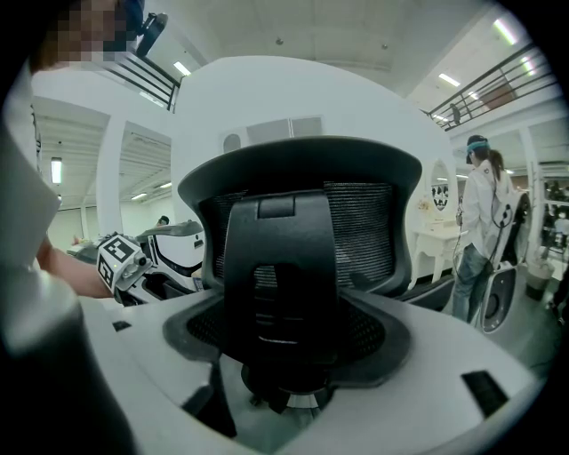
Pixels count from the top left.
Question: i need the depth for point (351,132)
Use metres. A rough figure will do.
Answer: about 1.05 metres

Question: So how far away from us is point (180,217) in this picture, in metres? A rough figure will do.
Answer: about 1.58 metres

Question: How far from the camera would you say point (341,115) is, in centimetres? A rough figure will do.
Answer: about 102 centimetres

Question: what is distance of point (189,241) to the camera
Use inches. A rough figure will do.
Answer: about 44 inches

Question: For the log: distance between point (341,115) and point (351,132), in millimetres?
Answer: about 203 millimetres

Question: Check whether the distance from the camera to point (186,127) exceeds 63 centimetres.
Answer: yes

